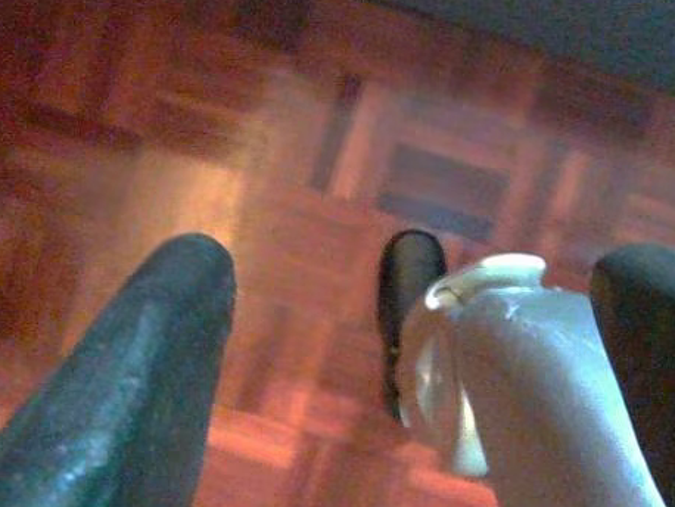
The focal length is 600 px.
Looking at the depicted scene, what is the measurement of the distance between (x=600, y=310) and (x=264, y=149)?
0.572 meters

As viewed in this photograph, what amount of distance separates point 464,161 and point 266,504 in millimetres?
443

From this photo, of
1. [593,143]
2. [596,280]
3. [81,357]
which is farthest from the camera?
[593,143]

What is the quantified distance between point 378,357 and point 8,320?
0.416 metres

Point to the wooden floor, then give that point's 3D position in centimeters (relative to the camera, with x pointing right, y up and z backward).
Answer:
(120, 151), at (-23.7, 11.2, -65.7)

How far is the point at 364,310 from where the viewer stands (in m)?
0.651

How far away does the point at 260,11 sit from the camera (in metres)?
0.626

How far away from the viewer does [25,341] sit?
0.687m

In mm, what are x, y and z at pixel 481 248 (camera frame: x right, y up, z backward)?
(155, 6, -636)

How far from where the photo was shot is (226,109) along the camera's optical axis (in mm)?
642

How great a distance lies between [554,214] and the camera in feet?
2.059

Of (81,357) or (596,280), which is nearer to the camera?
(81,357)

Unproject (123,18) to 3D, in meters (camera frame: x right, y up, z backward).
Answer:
(-0.230, 0.253, -0.641)

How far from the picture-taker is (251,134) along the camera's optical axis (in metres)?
0.643

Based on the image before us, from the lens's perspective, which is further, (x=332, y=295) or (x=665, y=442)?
(x=332, y=295)

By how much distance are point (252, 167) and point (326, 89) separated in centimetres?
11.5

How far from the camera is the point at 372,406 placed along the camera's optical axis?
66.1 centimetres

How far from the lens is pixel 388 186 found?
2.093 ft
